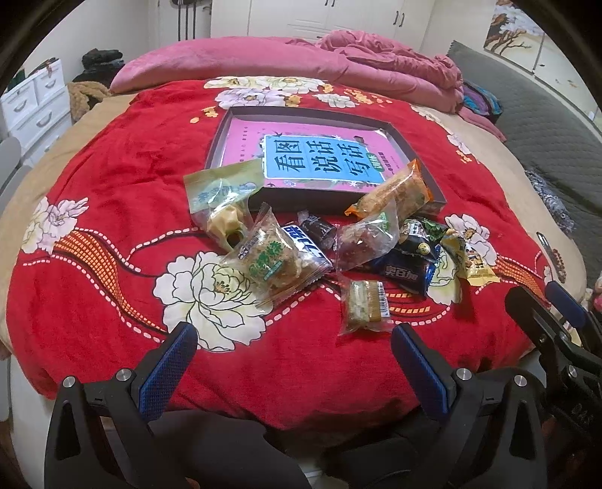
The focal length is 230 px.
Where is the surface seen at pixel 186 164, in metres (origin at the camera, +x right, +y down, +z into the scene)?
(-0.150, -0.127, 0.271)

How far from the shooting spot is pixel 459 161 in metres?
0.39

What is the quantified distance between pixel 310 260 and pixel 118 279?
17.9 cm

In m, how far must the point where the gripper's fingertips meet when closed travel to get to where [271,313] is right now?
0.05

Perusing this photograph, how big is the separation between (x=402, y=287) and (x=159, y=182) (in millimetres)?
314

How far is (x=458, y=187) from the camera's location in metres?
0.34

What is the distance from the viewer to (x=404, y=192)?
21.6 centimetres

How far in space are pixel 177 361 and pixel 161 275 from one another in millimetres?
119

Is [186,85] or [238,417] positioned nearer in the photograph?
[238,417]

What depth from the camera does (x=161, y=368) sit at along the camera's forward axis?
0.07m

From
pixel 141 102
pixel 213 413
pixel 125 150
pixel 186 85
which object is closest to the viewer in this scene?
pixel 213 413

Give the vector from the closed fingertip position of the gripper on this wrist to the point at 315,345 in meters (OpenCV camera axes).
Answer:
(0.015, 0.034, 0.041)

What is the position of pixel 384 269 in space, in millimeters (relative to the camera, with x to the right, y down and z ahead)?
(87, 11, 217)

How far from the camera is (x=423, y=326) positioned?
0.614 ft

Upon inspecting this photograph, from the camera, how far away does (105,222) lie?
0.648 feet

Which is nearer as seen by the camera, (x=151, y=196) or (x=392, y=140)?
(x=151, y=196)

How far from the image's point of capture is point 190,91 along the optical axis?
40.0 centimetres

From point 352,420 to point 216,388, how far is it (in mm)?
109

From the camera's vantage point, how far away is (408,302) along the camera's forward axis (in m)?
0.20

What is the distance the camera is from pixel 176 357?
8.3 cm

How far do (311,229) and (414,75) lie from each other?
37.98 inches

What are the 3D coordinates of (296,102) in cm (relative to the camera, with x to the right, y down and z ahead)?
(0.0, -31.4, 39.3)

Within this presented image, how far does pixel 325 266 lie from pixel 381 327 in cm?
6.9

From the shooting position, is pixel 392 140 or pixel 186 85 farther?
pixel 186 85

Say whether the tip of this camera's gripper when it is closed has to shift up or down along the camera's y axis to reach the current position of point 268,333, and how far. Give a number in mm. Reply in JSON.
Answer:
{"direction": "down", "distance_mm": 23}

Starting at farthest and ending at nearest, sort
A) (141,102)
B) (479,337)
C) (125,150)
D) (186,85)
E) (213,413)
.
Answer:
(186,85)
(141,102)
(125,150)
(479,337)
(213,413)

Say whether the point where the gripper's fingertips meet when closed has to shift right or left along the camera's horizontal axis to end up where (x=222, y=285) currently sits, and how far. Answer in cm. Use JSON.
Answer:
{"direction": "left", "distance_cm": 6.2}
